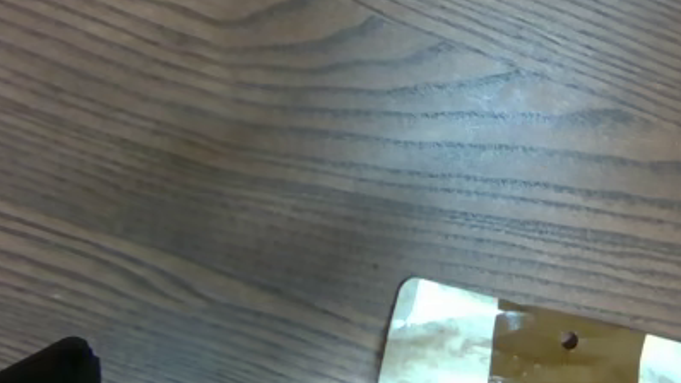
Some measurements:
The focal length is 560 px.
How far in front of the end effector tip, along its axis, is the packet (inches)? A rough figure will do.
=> 4 in
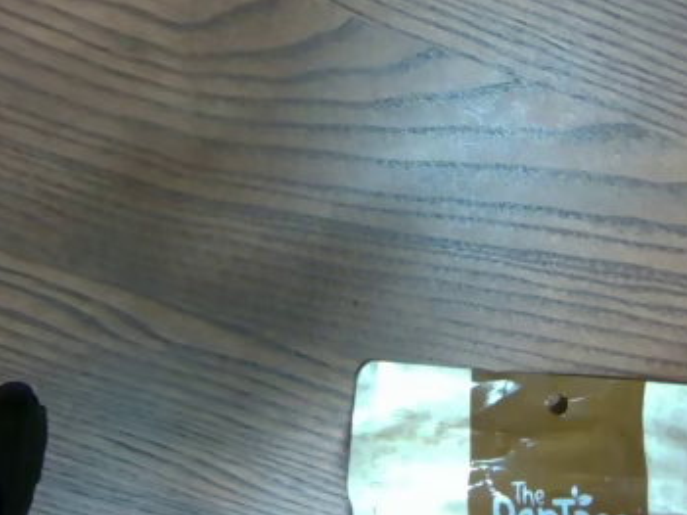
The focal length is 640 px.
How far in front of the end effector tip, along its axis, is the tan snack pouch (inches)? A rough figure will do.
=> 4 in
